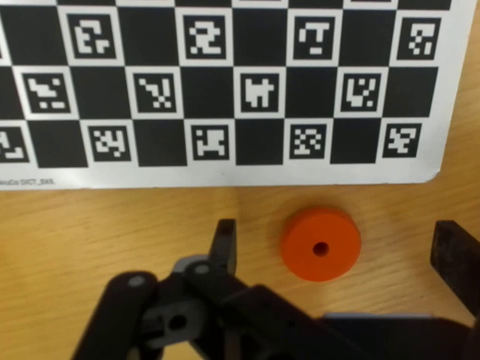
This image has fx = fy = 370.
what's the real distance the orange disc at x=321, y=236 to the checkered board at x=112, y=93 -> Approx. 4.1 in.
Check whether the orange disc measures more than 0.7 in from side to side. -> Yep.
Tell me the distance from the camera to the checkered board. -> Approx. 5.5 in.
